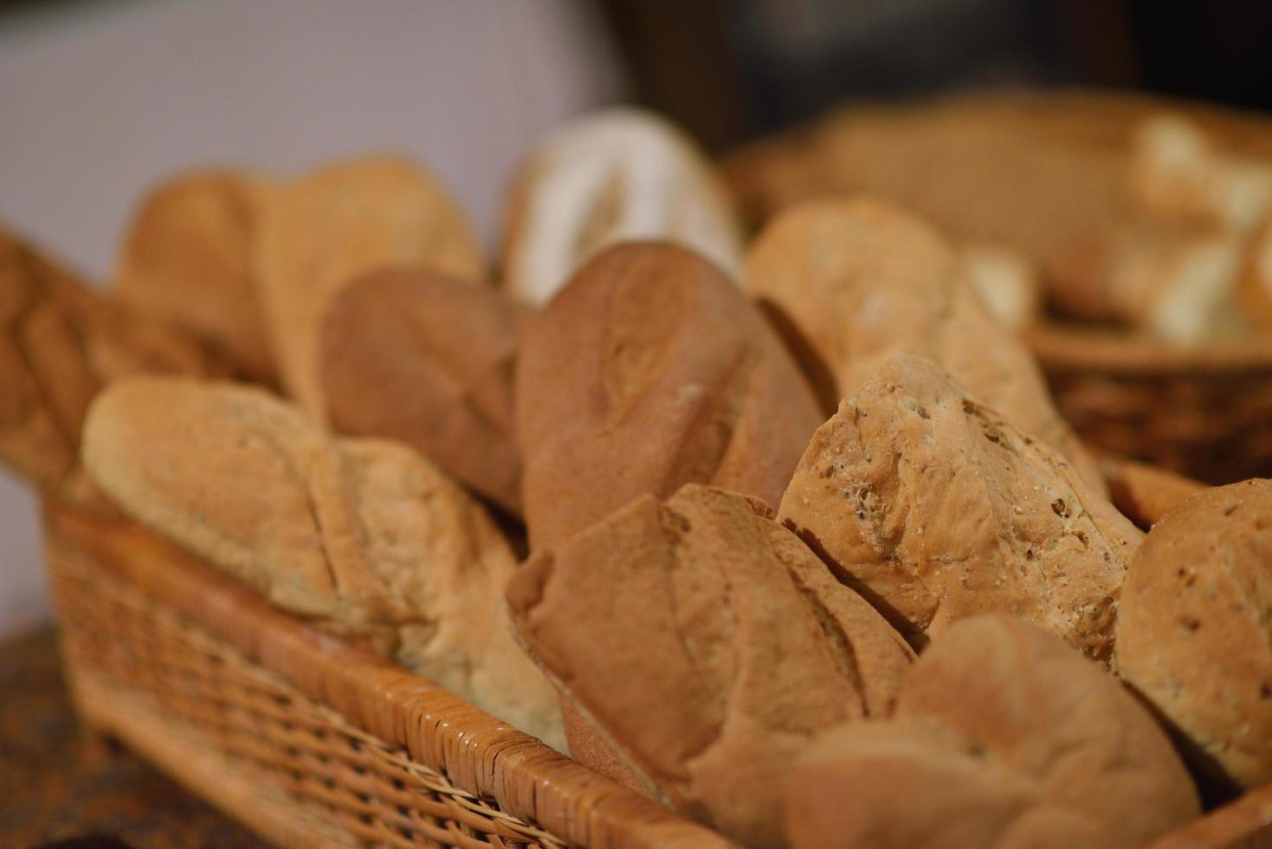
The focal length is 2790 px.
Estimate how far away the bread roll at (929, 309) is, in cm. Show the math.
Edges: (895, 206), (1106, 498)
Physical span ~ 11.4 cm
Span in the image = sqrt((1106 - 895)**2 + (498 - 206)**2) = 360 px
Depth = focal length * physical span / span in the image = 2790 * 11.4 / 360 = 88.3 cm
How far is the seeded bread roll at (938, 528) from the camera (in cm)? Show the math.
Edges: (837, 408), (1106, 661)
Physical span ~ 10.2 cm
Span in the image = sqrt((1106 - 837)**2 + (661 - 408)**2) = 369 px
Depth = focal length * physical span / span in the image = 2790 * 10.2 / 369 = 77.1 cm
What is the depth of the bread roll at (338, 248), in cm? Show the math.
Edges: (325, 168), (325, 423)
Physical span ~ 9.1 cm
Span in the image = 423 - 168 = 255 px
Depth = focal length * physical span / span in the image = 2790 * 9.1 / 255 = 99.6 cm
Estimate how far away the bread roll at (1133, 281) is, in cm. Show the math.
Edges: (1047, 273), (1236, 284)
Physical span ~ 7.4 cm
Span in the image = sqrt((1236 - 1047)**2 + (284 - 273)**2) = 189 px
Depth = focal length * physical span / span in the image = 2790 * 7.4 / 189 = 109.2 cm
